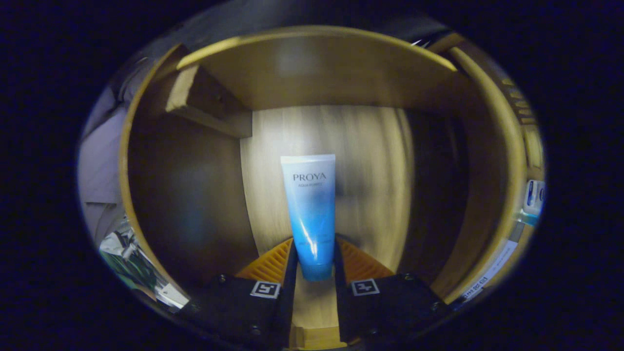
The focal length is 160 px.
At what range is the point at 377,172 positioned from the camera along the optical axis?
0.143 meters

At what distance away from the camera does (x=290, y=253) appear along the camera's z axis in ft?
0.353

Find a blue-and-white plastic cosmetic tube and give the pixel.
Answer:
[311, 209]

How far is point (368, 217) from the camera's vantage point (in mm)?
148

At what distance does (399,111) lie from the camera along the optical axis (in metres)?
0.136

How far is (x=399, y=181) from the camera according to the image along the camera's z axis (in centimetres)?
14.5

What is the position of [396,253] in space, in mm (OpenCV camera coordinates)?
(94, 97, 154)

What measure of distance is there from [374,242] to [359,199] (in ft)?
0.196

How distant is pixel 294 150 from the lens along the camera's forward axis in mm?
138

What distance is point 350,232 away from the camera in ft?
0.492

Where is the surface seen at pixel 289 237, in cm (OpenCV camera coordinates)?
(-2.6, 6.2, 14.6)

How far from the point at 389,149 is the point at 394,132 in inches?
0.87

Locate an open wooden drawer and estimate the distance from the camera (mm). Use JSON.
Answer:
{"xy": [370, 161], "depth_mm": 142}

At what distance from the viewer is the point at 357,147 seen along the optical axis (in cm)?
14.0

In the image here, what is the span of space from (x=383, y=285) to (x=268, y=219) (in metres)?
0.120

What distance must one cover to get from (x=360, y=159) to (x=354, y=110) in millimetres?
54
